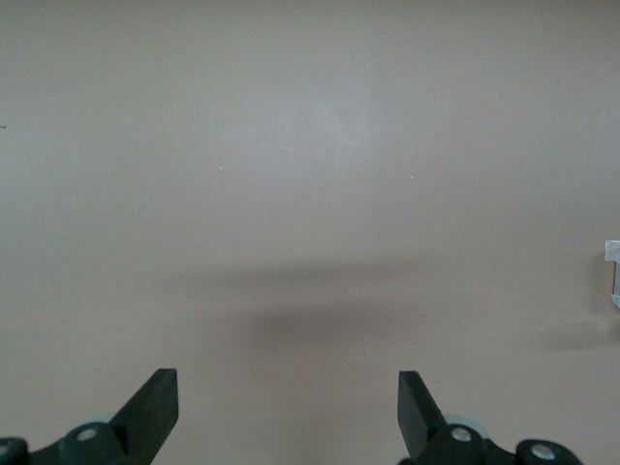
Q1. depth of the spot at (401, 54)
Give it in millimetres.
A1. Depth: 522 millimetres.

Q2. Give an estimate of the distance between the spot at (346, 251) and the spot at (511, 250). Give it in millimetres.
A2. That's roughly 246 millimetres.

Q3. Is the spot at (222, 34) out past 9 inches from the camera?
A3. Yes

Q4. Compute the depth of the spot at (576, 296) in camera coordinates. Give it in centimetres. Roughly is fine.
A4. It's about 56 centimetres away.

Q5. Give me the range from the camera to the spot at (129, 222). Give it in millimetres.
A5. I'd estimate 550 millimetres.

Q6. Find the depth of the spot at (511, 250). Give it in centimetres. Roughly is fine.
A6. About 55 centimetres.

